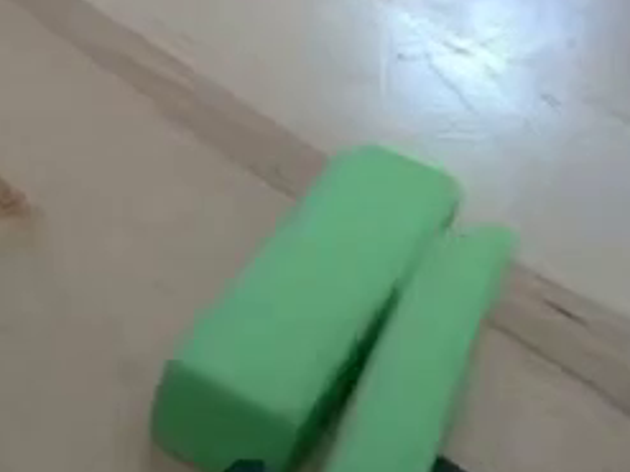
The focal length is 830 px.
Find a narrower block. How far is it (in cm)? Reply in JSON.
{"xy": [396, 409], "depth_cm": 9.2}
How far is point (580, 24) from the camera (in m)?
0.156
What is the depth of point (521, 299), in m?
0.120
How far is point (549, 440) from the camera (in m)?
0.107
